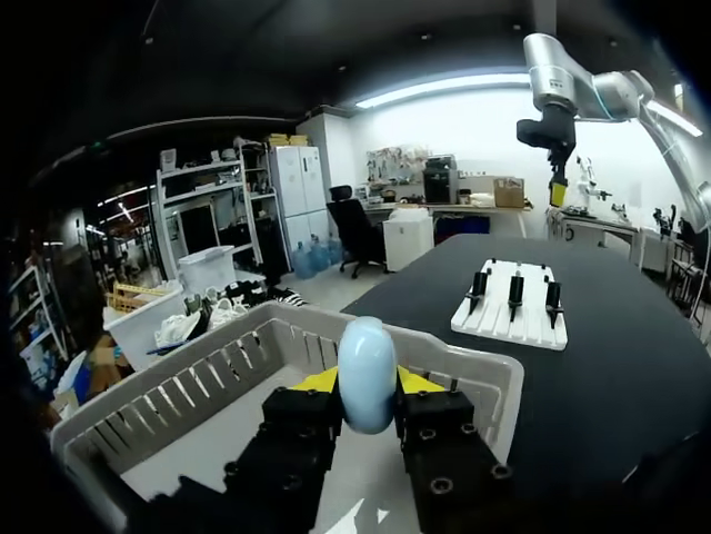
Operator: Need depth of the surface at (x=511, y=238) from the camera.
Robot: 726 millimetres
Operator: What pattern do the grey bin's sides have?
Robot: The sides have rows of narrow slots.
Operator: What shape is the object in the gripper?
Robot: A rounded oval
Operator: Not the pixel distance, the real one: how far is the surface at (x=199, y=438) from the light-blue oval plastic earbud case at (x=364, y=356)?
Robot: 211 millimetres
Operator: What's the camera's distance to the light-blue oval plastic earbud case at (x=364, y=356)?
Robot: 80 millimetres
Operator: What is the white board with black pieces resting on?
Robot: The dark tabletop
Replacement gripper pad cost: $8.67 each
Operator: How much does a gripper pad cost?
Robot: A replacement gripper pad costs $8.67.
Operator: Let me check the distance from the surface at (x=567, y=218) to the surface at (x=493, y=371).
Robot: 2418 millimetres
